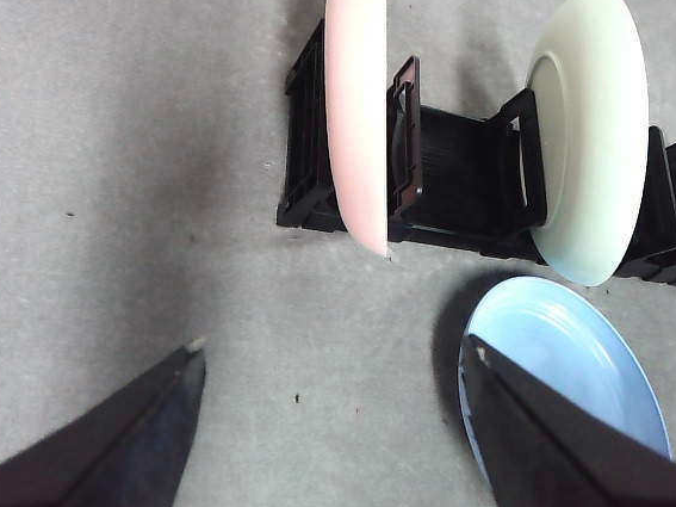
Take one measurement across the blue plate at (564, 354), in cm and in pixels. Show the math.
Physical span ~ 15.8 cm
Opposite edges: (488, 292), (657, 402)
Span in the image = sqrt((657 - 488)**2 + (402 - 292)**2) = 202 px
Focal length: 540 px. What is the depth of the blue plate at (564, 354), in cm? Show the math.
Depth = focal length * physical span / span in the image = 540 * 15.8 / 202 = 42.2 cm
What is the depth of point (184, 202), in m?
0.363
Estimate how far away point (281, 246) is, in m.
0.381
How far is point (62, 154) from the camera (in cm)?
34.3
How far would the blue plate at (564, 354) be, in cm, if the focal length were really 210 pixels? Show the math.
Depth = focal length * physical span / span in the image = 210 * 15.8 / 202 = 16.4 cm
